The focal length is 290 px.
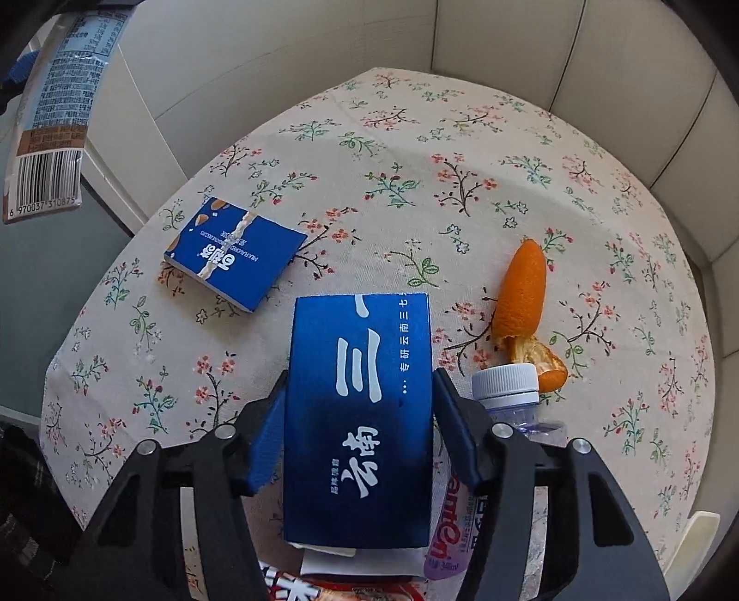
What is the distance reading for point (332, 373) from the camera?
10.5 centimetres

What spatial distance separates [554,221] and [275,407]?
21.9cm

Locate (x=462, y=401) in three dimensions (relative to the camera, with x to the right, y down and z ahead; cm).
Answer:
(3.4, 3.3, 9.0)

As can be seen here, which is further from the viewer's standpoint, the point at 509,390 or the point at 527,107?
the point at 527,107

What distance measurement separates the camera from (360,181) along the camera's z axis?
19.6cm

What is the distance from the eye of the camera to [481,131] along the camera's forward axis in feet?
0.705

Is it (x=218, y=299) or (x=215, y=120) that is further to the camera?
(x=215, y=120)

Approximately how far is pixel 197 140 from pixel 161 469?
41.7cm

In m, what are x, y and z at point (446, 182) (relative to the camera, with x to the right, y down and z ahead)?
(0.061, -0.091, 0.191)

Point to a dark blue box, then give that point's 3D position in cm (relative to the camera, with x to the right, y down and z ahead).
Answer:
(360, 430), at (-0.1, 4.5, 9.5)

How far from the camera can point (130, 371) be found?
0.473ft

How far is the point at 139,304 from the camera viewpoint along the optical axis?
164mm

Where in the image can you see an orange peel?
[521, 301]

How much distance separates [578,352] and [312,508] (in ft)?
0.561

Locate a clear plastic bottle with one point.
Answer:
(508, 392)

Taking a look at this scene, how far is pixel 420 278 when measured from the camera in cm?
16.4

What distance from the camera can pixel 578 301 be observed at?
15.4 centimetres

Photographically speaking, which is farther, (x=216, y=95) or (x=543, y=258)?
(x=216, y=95)

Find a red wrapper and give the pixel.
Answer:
[295, 586]

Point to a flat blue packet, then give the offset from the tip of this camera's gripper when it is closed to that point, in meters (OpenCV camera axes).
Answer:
(236, 251), offset (-0.077, -0.069, 0.027)

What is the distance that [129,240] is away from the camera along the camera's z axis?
205mm

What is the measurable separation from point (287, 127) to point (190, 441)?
0.274 meters
